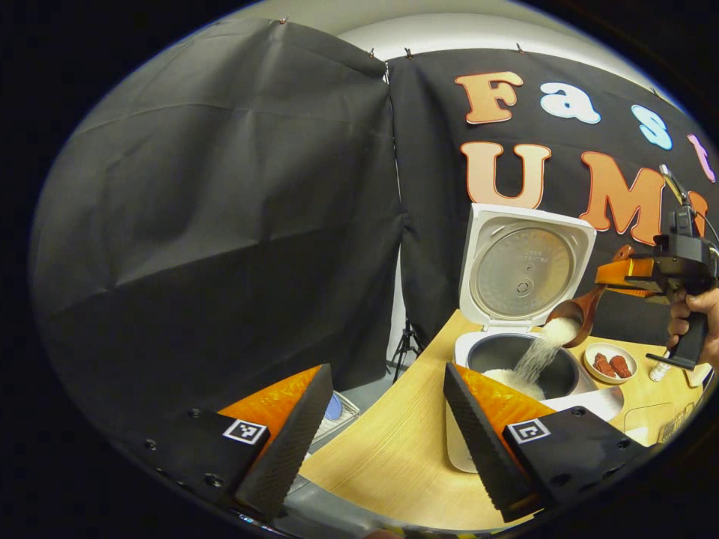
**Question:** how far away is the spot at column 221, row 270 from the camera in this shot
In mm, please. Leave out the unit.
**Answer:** 434

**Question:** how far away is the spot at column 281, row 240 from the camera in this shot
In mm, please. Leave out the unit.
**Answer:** 551

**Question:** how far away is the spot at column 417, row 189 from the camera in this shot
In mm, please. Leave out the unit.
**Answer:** 946

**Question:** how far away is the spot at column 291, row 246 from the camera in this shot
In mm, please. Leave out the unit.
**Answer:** 582

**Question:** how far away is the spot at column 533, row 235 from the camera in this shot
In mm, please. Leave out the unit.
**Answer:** 299

